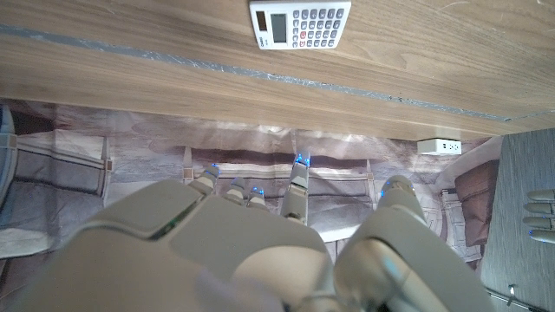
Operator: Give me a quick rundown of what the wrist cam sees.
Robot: A grey robotic hand with blue-lit fingertips reaches toward a wood-grain surface with a small calculator on it. Behind the hand is fabric with pockets, and a small white outlet-like box sits near the surface's edge. Part of another robotic hand shows at the right edge.
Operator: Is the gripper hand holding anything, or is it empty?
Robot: Looks empty
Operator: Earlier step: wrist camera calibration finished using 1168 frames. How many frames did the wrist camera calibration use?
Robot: It used 1168 frames.
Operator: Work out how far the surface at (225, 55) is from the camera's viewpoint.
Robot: 9.5 inches
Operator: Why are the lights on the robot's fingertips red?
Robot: They aren't red, the fingertip lights are blue.
